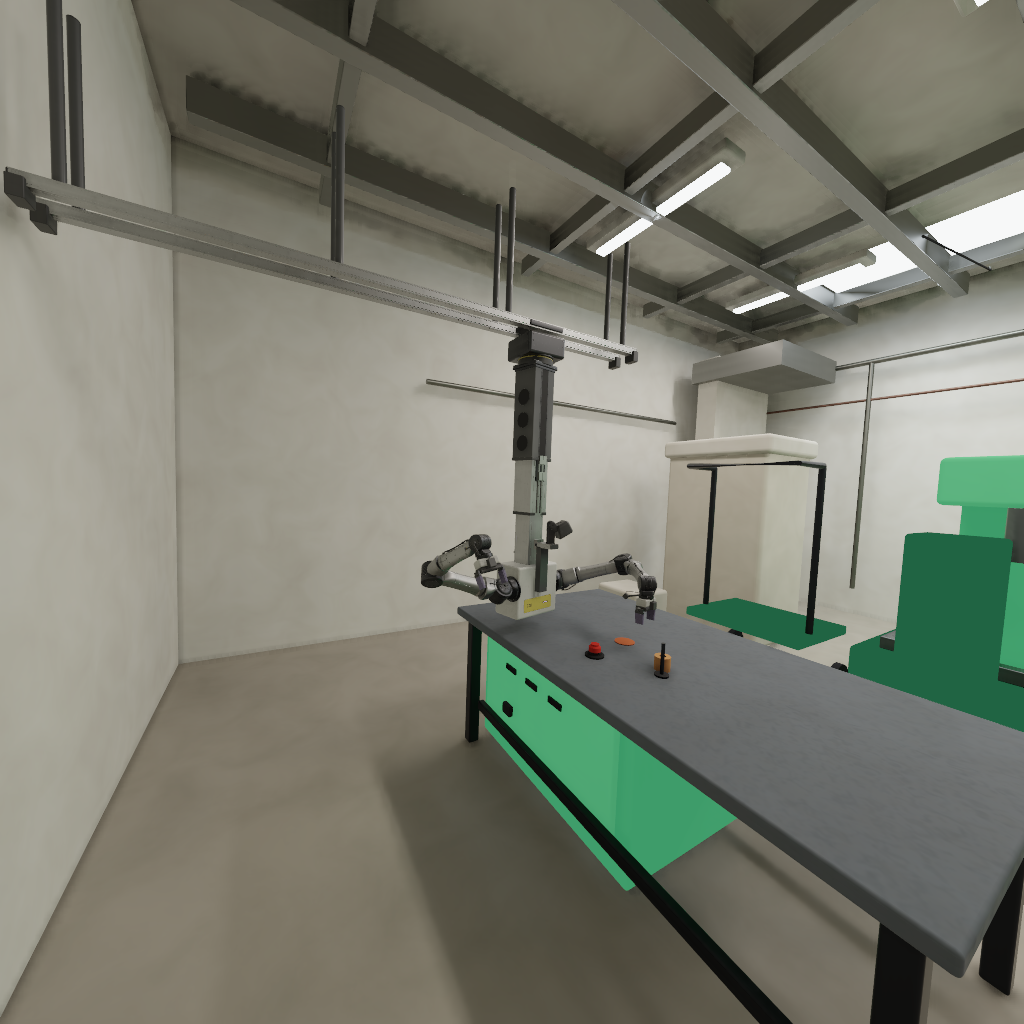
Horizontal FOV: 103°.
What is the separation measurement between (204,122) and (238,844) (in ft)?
14.204

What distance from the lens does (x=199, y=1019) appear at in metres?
1.212

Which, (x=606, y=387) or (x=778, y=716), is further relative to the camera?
(x=606, y=387)

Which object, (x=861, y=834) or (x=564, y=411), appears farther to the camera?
(x=564, y=411)

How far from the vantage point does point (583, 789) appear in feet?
5.711

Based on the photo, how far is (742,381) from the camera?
19.147 feet

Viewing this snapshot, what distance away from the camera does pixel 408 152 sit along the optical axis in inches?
130.06

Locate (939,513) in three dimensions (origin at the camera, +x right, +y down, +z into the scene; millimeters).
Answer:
(5288, 19, 5026)

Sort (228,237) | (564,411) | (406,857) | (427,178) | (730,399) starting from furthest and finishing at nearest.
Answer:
(730,399), (564,411), (427,178), (406,857), (228,237)

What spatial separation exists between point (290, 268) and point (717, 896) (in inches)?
119.69

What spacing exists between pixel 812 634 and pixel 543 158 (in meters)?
3.998

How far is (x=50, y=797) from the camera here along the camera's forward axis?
1.472 metres

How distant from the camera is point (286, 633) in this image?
3886mm

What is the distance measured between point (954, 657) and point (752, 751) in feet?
8.283

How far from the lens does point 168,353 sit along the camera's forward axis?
315.0cm

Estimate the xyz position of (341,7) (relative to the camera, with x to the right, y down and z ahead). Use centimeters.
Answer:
(-92.6, -273.9, 220.6)

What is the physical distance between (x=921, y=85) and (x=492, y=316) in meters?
3.364

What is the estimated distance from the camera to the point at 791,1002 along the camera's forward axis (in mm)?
1304

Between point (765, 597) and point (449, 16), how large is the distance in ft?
17.003

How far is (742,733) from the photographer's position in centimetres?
131.4

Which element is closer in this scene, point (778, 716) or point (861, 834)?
point (861, 834)

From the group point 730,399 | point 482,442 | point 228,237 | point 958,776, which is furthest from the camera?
point 730,399

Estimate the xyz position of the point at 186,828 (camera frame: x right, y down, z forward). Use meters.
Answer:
(-1.494, 1.453, 1.865)
